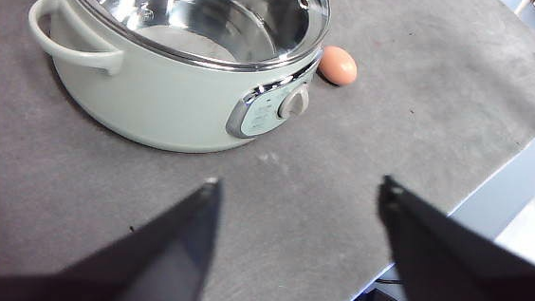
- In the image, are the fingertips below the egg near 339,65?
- Yes.
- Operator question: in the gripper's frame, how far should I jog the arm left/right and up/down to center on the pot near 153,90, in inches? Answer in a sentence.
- The alignment correction needed for the pot near 153,90 in gripper coordinates is 4.5 in to the left and 1.4 in down.
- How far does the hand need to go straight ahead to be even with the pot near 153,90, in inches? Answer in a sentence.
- The approach-axis offset between the TCP and the pot near 153,90 is 8.0 in.
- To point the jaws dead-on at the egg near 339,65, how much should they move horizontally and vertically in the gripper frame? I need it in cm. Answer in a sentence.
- To line the gripper up with the egg near 339,65 in its own frame, it should move 4.9 cm to the right and 7.2 cm down.
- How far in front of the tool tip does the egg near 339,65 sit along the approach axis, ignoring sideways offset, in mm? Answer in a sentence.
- Ignoring sideways offset, the egg near 339,65 is ahead of the fingertips along the approach axis by 415 mm.
